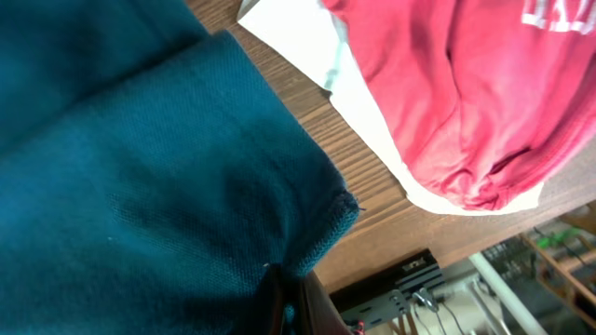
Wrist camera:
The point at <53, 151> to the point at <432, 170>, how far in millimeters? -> 261 mm
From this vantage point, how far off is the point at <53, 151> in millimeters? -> 165 mm
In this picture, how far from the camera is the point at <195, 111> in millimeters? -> 156 mm
